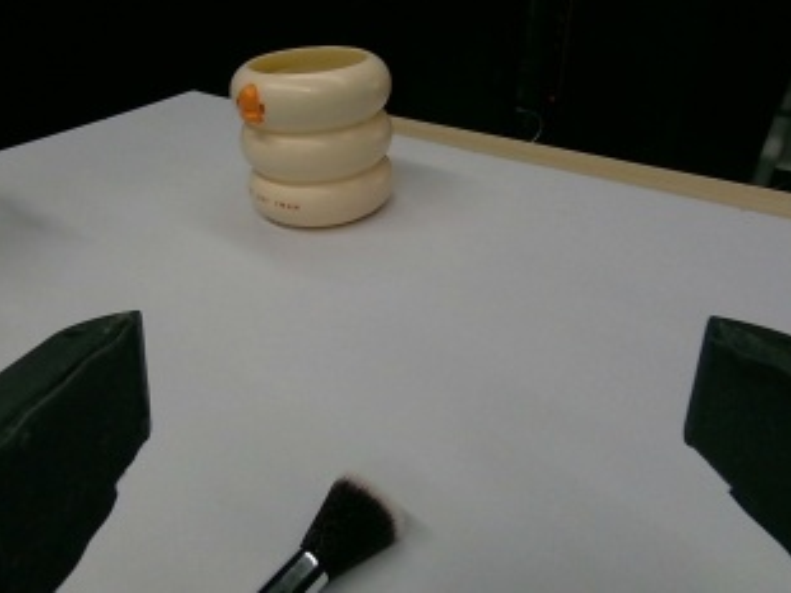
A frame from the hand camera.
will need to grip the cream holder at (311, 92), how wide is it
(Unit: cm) 9.6 cm
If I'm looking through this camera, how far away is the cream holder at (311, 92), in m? 0.317 m
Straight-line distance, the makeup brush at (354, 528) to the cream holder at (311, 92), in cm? 23.6 cm
